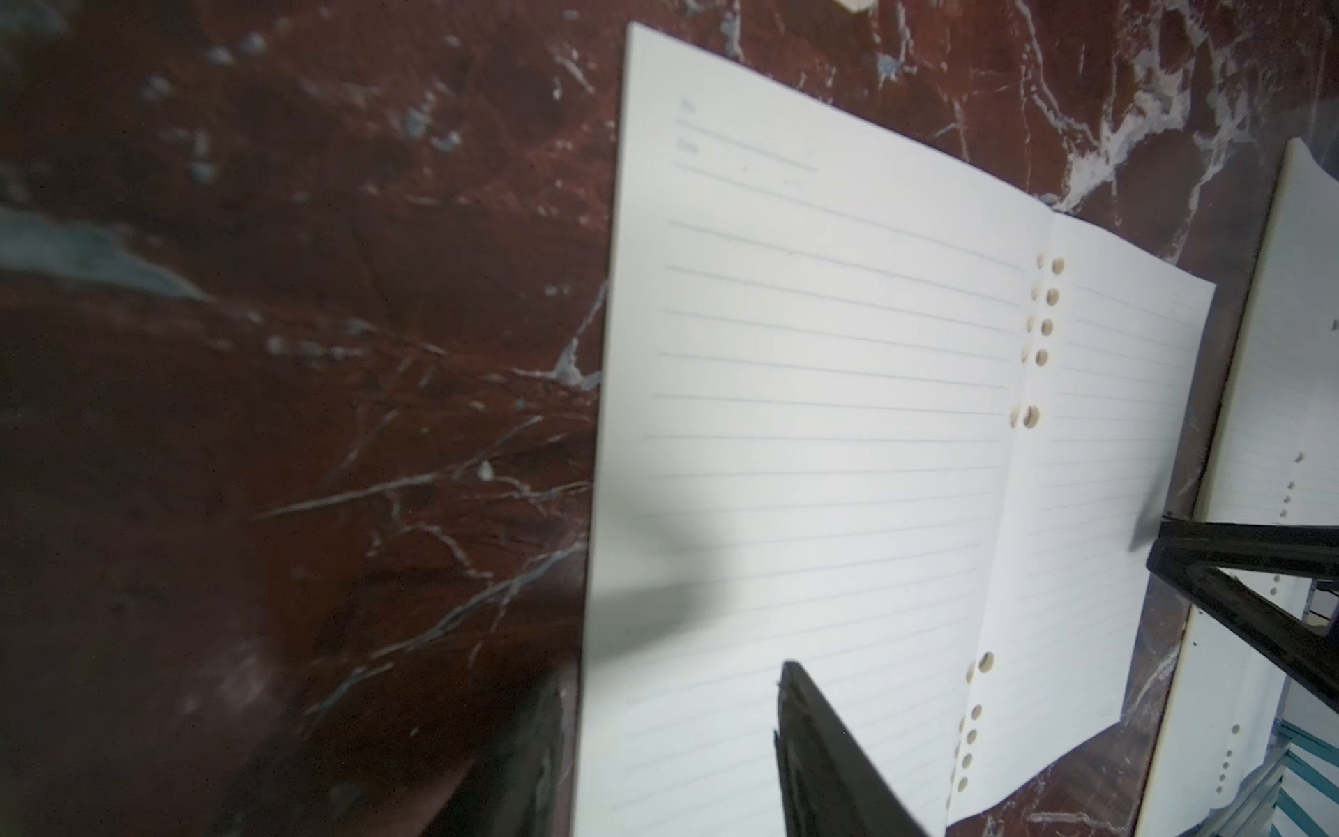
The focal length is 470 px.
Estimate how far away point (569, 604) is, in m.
0.096
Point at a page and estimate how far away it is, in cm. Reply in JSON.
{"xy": [1118, 309], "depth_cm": 18.6}
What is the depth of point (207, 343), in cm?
6.5
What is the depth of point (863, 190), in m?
0.116
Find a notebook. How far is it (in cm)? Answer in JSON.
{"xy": [899, 361], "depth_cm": 13.2}
